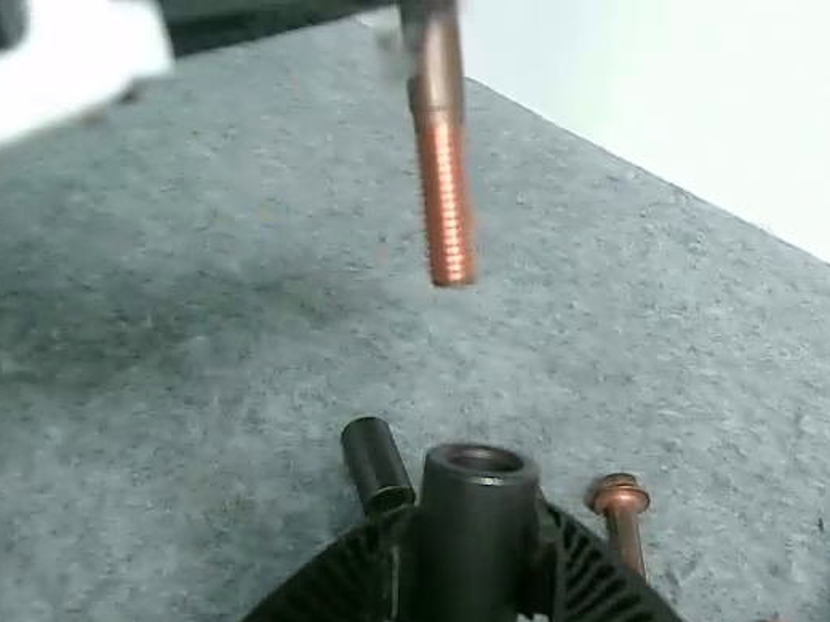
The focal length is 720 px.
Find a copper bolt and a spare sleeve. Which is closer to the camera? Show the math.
Copper bolt: at (445, 178), depth: about 13.7 cm
Spare sleeve: at (376, 464), depth: about 24.2 cm
Depths: 13.7 < 24.2
Closer: copper bolt
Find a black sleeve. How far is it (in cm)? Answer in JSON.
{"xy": [462, 584], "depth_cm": 11.4}
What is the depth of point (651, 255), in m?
0.411
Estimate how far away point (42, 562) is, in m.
0.207
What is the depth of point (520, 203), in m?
0.425
